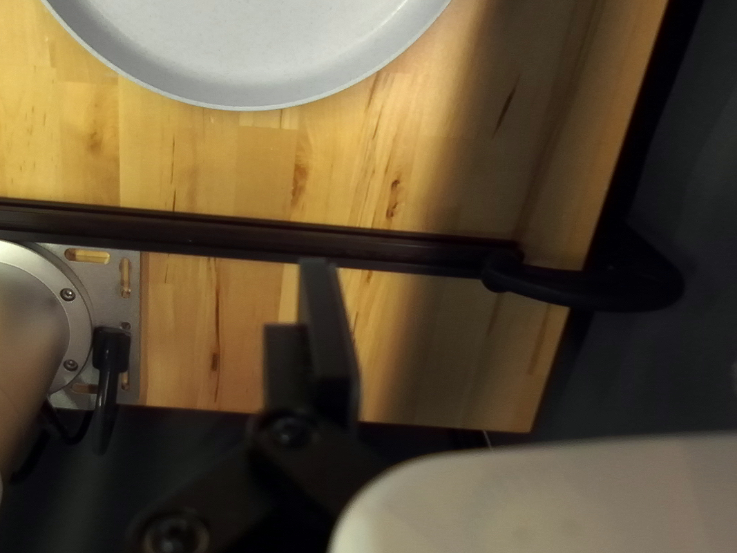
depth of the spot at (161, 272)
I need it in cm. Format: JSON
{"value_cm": 46.5}
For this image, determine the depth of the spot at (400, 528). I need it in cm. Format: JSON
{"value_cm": 7.3}
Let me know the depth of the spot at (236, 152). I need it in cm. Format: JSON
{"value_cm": 43.4}
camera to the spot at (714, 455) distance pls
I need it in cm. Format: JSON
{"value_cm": 8.3}
